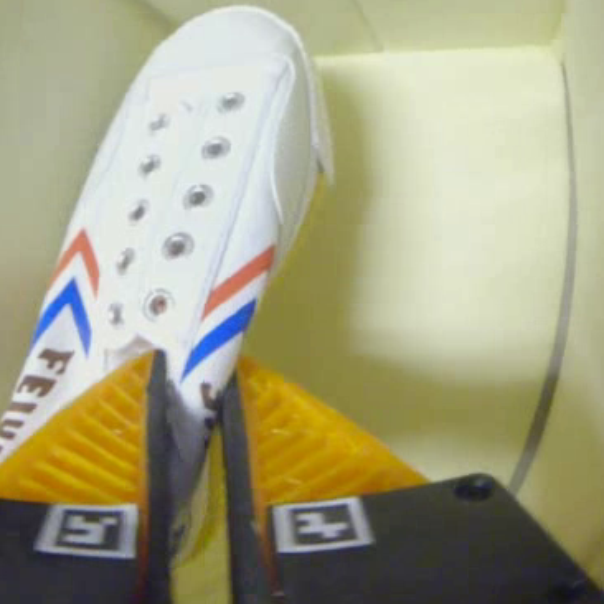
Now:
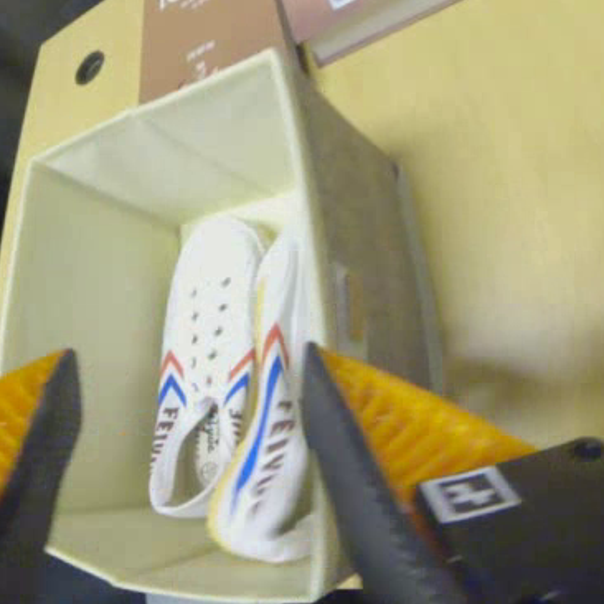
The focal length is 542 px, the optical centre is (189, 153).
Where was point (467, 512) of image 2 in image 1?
on the gripper
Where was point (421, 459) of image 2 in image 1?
on the gripper
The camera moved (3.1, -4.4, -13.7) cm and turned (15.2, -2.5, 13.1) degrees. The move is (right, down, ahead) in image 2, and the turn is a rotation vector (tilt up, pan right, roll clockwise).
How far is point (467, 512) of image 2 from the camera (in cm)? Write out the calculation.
Same point in image 1: it moves with the camera, so can't triangulate
Depth by eye ≈ 5.4 cm
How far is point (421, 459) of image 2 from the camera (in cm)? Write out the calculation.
Same point in image 1: it moves with the camera, so can't triangulate
Depth by eye ≈ 7.9 cm
